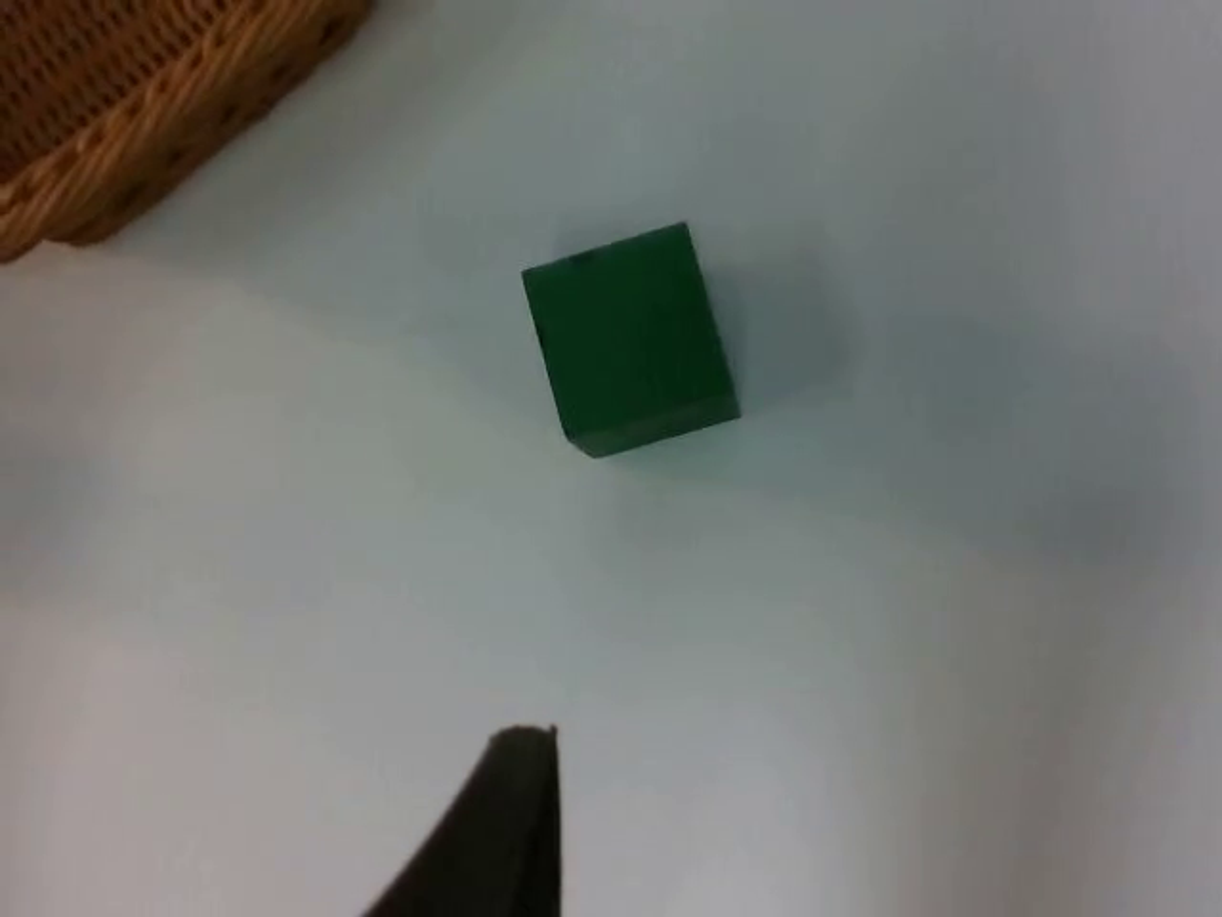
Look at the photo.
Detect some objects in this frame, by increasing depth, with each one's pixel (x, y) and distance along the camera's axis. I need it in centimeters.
- green cube: [632, 350], 32.2 cm
- brown wicker basket: [107, 106], 39.7 cm

